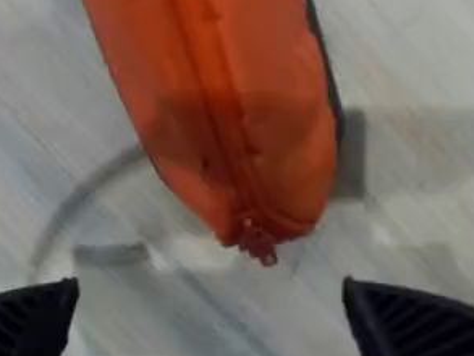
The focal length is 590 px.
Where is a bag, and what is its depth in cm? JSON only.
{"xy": [204, 23], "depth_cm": 18.2}
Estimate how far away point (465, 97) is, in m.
0.27
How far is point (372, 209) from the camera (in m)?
0.28
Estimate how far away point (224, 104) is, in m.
0.19
